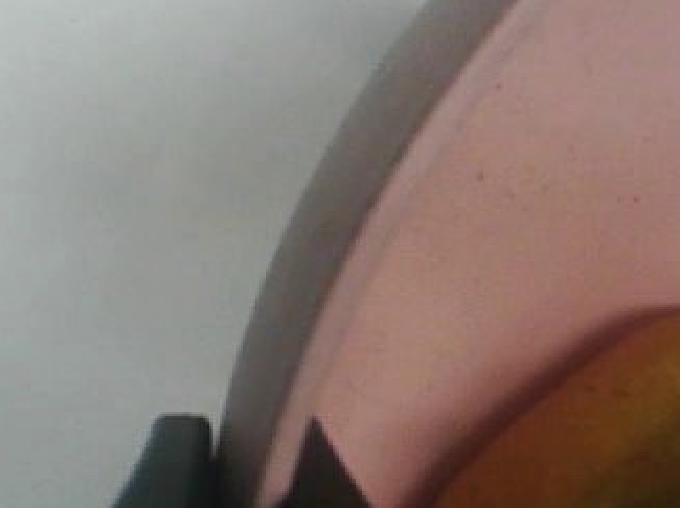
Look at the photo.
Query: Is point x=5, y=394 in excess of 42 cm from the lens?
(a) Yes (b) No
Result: (b) No
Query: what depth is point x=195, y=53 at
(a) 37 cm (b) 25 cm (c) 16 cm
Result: (b) 25 cm
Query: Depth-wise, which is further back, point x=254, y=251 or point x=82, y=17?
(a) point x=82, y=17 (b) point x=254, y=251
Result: (b) point x=254, y=251
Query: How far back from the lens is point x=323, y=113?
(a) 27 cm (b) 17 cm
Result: (a) 27 cm
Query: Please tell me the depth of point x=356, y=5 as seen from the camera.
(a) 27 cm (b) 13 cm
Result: (a) 27 cm
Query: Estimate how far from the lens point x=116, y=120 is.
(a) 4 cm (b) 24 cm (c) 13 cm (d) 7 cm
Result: (b) 24 cm
